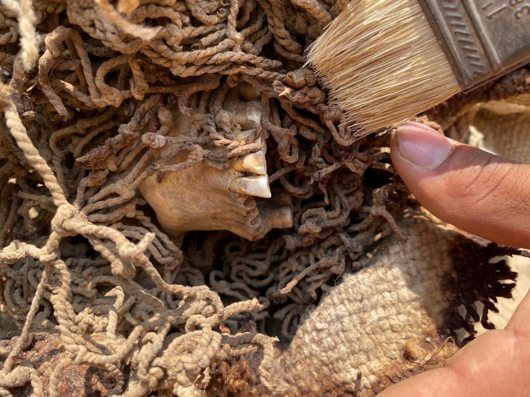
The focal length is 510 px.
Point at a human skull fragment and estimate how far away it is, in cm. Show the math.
Pixel: (220, 187)
Edges: (179, 234), (259, 93)
Apparent span = sqrt((259 - 179)^2 + (234 - 93)^2) = 162 px
Physical span: about 4.1 cm
Depth = focal length * physical span / apparent span = 510 * 4.1 / 162 = 12.9 cm
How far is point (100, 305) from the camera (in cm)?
12.4
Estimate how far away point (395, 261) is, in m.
0.133
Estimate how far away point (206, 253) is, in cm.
15.3
